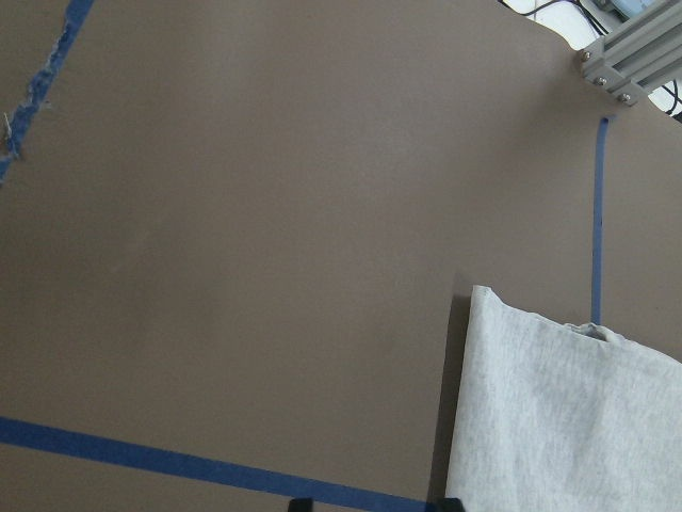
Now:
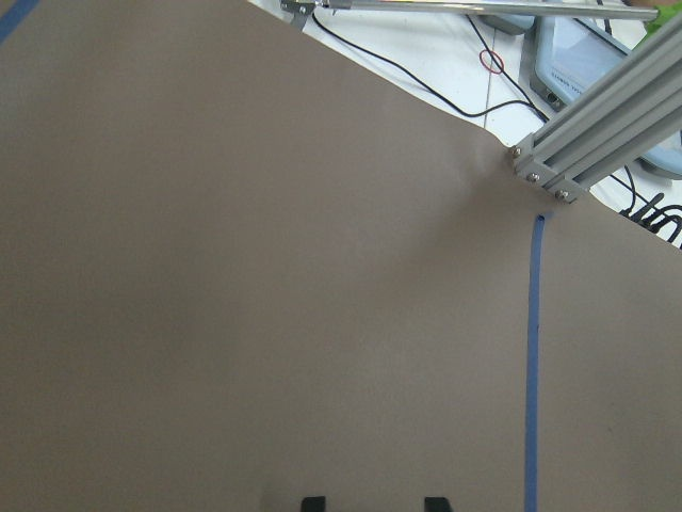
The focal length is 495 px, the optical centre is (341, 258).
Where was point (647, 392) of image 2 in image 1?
out of view
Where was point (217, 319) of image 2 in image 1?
[348, 215]
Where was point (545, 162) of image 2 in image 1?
[613, 67]
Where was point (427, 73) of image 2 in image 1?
out of view
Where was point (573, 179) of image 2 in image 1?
[638, 83]
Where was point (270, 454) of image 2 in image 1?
[400, 326]
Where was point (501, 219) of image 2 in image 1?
[570, 121]
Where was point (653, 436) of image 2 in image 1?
out of view
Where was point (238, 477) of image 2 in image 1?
[379, 343]
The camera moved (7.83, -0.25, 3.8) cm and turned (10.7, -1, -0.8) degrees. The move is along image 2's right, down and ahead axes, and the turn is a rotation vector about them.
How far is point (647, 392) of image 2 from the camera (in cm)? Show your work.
In image 1: out of view, so can't triangulate
Depth ≈ 39.3 cm
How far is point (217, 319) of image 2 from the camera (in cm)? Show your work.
In image 1: (348, 215)
Lens distortion: small
Corrected for the turn = (348, 215) rotated by (-10.7, 1, 0.8) degrees = (357, 308)
Shift in x = 357 − 217 = 140 px
Pixels from centre = 357 − 341 = 16 px
Depth = (focal length × move right − pixels from centre × move ahead) ÷ shift = (495 × 7.83 − 16 × 3.8) ÷ 140 = (3875.85 − 60.8) ÷ 140 = 3815.05 ÷ 140 = 27.3 cm
